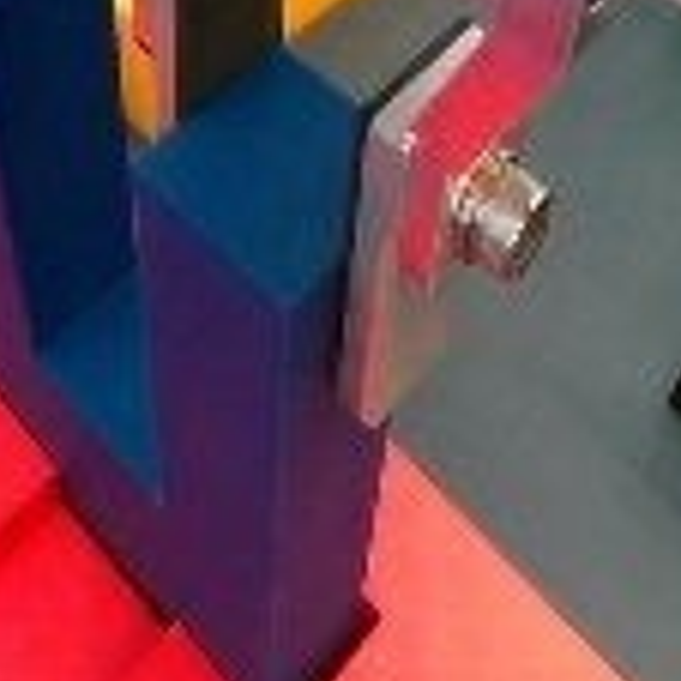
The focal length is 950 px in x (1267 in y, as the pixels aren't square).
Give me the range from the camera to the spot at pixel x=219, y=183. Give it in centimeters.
Roughly 13.6 cm

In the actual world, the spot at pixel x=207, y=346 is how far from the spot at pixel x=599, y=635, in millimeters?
Roughly 180 mm

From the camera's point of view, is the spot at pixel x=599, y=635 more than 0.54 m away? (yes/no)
No

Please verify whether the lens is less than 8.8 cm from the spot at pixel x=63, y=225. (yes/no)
No

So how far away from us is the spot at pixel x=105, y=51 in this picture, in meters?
Roughly 0.184 m

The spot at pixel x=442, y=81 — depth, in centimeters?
Roughly 11.8 cm

